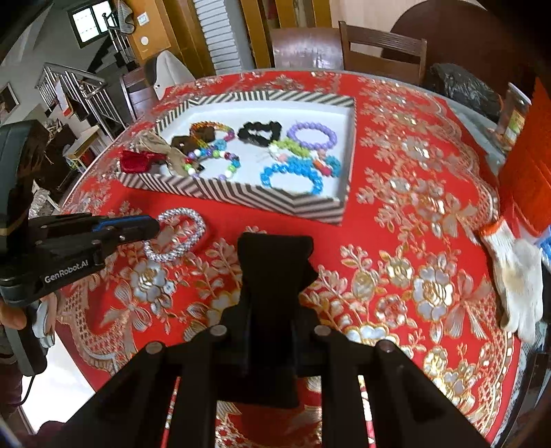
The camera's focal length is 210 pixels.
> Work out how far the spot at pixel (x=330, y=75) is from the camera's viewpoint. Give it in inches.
16 in
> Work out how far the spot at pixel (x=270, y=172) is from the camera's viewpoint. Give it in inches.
9 in
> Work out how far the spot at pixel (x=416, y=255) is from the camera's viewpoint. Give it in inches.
6 in
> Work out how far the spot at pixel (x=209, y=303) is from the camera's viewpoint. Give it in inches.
7 in
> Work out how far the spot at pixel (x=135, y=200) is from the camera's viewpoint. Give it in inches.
10 in
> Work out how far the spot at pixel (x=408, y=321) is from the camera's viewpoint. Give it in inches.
5 in
